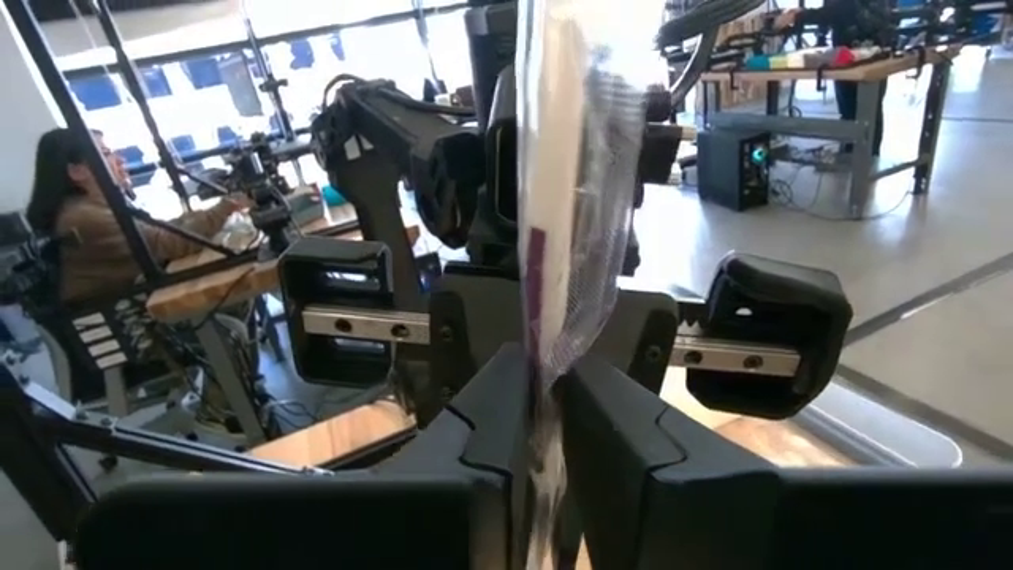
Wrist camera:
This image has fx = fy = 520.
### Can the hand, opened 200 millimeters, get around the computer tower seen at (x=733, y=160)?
No

